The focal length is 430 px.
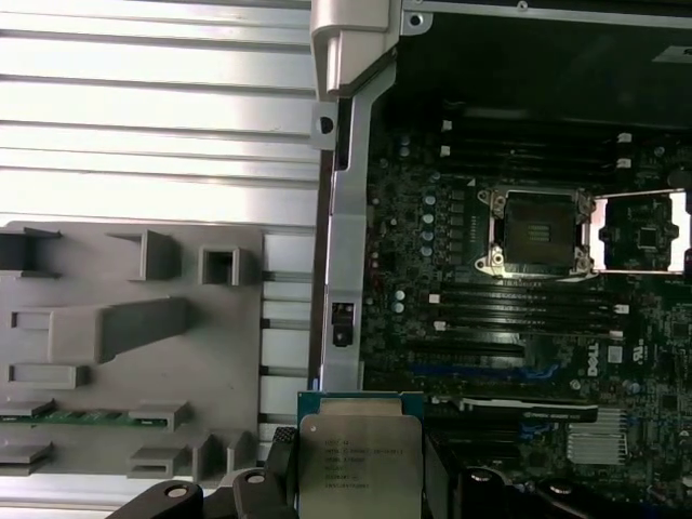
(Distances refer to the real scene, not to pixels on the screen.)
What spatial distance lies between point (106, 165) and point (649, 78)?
0.413m

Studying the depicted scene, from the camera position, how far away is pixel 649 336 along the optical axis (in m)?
0.346

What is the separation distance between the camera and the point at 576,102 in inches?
12.30

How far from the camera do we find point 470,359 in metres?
0.341

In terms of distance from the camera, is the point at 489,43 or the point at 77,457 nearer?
the point at 489,43

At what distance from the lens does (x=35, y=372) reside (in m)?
0.342

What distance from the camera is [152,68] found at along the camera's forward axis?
0.367m

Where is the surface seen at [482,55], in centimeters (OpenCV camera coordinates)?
(7.9, -12.2, 24.7)

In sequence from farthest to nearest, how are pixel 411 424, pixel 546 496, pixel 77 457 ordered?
1. pixel 77 457
2. pixel 411 424
3. pixel 546 496

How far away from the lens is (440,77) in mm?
284

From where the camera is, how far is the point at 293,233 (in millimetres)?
364

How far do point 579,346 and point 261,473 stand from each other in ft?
1.039

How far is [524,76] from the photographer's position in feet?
0.903

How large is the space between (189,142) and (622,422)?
1.393ft

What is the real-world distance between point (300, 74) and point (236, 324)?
22.1cm

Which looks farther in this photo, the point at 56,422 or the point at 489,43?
the point at 56,422

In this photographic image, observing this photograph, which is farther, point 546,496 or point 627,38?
point 627,38

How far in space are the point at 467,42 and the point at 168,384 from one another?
329 mm

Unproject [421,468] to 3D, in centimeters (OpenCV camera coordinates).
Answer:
(2.5, 6.7, 14.0)

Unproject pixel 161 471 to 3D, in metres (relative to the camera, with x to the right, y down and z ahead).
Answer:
(-0.143, 0.160, 0.328)

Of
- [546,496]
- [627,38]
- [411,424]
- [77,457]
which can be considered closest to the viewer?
[546,496]

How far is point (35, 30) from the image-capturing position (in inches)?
14.49

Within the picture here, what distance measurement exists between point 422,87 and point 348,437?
0.820 ft
